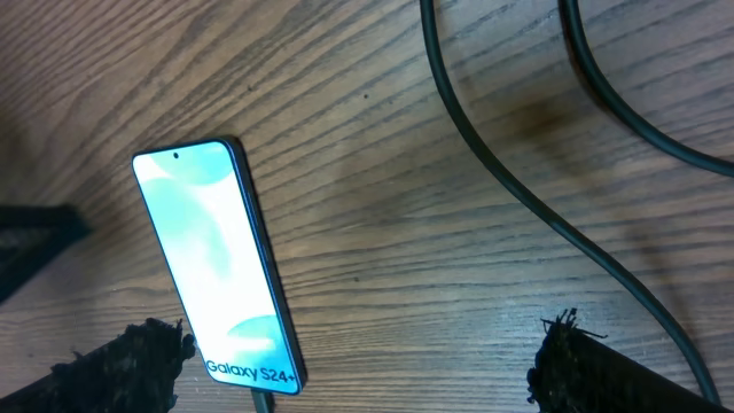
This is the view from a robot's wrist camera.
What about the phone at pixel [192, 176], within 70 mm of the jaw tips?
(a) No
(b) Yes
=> (a)
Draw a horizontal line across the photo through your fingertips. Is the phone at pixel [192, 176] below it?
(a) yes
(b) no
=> (b)
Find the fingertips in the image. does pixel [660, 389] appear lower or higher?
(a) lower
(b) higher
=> (a)
